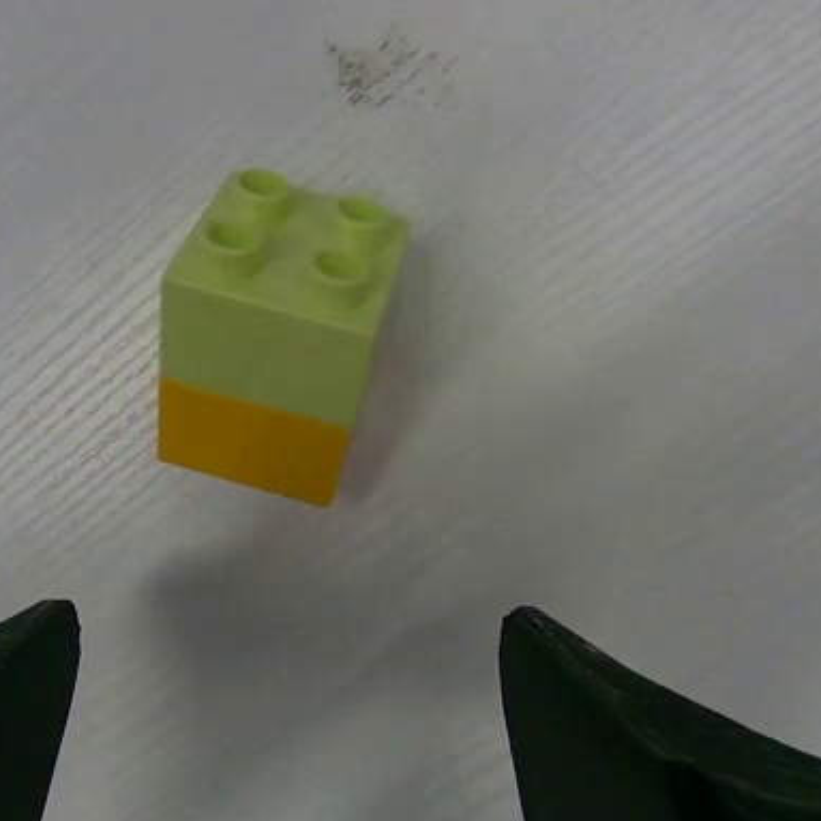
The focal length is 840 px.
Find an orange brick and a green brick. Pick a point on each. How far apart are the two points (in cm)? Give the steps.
Orange brick: pixel (251, 444), depth ≈ 13.7 cm
Green brick: pixel (275, 290), depth ≈ 12.0 cm
Offset across the image ≈ 2.1 cm
Depth offset = 13.7 - 12.0 = 1.7 cm
Straight-line distance = √(offset across the image² + depth offset²) = √(2.1² + 1.7²) = 2.7 cm
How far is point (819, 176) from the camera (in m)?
0.152
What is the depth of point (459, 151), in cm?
15.6
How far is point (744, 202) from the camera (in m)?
0.154
